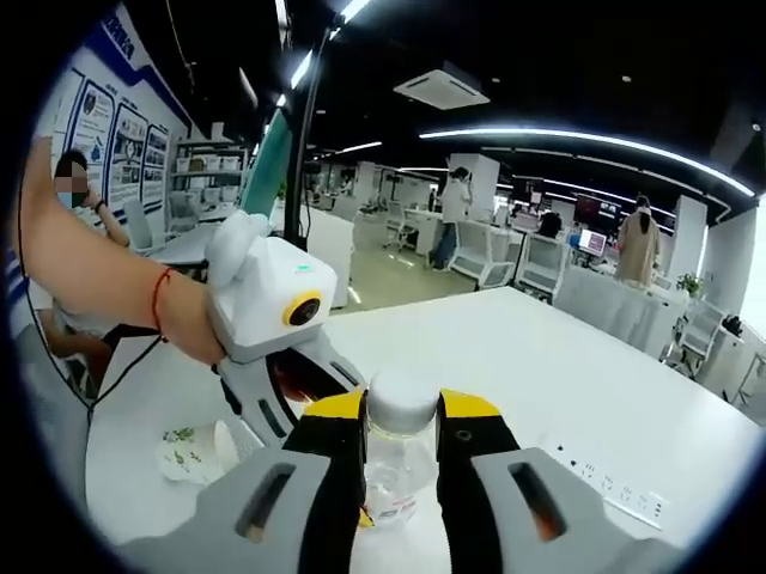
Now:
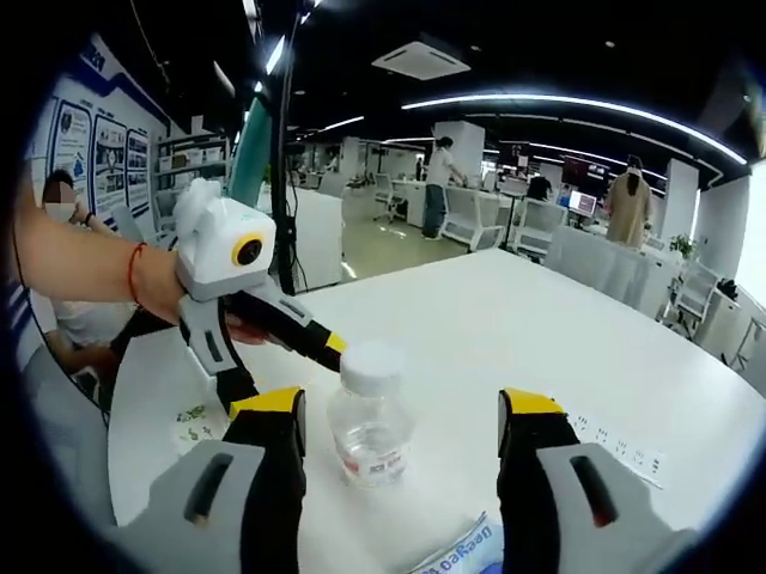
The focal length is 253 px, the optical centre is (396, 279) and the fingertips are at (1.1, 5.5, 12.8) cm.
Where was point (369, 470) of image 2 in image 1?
[380, 514]
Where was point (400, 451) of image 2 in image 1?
[416, 497]
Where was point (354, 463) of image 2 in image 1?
[368, 505]
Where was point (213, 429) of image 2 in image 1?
[201, 456]
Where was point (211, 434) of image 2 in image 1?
[200, 460]
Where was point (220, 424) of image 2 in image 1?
[209, 451]
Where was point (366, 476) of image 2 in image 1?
[376, 521]
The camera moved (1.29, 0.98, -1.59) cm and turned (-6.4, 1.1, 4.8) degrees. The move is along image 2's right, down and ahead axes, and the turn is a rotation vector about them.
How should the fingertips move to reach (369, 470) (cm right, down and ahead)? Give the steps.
In image 1: (380, 514)
Lens distortion: too large to triangulate
Depth by eye ≈ 13.7 cm
Right of the camera ≈ -1.9 cm
Down from the camera ≈ 13.3 cm
From the fingertips = (right, down, depth) - fingertips = (-1.9, 13.3, 13.7) - (1.1, 5.5, 12.8) = (-3.0, 7.8, 0.9) cm
Would closing now pinch that exact spot? no
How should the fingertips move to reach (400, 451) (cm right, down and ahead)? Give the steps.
In image 1: (416, 497)
Lens distortion: too large to triangulate
Depth by eye ≈ 14.0 cm
Right of the camera ≈ 0.2 cm
Down from the camera ≈ 11.5 cm
From the fingertips = (right, down, depth) - fingertips = (0.2, 11.5, 14.0) - (1.1, 5.5, 12.8) = (-0.9, 6.0, 1.2) cm
Would closing now pinch that exact spot? no
